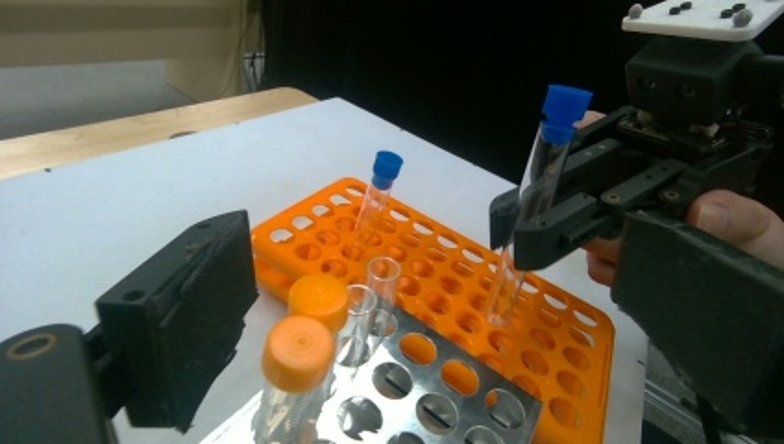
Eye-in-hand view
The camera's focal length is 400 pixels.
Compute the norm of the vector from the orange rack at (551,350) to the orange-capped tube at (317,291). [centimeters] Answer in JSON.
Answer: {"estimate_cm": 17.9}
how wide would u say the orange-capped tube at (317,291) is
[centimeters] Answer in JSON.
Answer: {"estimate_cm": 2.0}
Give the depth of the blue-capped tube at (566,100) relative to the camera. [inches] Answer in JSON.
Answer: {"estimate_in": 5.9}
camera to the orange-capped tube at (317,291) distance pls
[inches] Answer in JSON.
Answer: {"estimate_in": 5.3}
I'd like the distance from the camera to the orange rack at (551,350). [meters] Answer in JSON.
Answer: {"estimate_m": 0.250}
